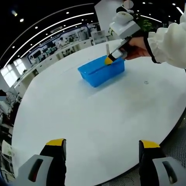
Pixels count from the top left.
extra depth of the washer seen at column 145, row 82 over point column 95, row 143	3.2 inches.
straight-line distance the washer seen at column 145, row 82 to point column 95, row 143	9.6 inches.
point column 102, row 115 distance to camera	7.8 inches.
